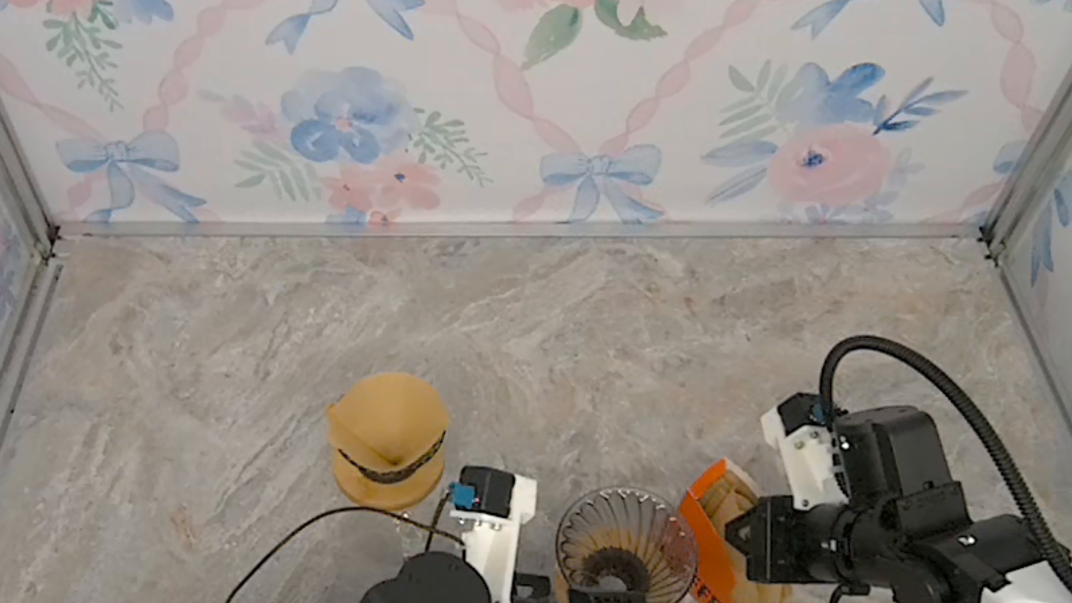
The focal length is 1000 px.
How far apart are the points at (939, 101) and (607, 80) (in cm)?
38.3
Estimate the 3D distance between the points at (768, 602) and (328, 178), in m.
0.70
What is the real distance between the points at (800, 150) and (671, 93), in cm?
18.9
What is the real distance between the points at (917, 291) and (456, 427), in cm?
58.4
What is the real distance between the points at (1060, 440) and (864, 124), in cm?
41.0
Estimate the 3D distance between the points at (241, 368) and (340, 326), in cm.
12.2
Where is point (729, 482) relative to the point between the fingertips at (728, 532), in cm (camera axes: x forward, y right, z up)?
3.7, 1.1, 3.8
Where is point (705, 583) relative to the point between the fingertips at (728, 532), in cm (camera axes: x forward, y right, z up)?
4.3, -0.9, -5.5
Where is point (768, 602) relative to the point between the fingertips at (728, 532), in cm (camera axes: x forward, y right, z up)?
1.5, 4.0, -6.5
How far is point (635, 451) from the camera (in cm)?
105.1
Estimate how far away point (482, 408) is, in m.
1.08
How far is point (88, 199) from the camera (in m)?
1.25
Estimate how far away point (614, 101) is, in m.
1.16
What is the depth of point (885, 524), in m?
0.70
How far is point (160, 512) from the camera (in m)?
0.99
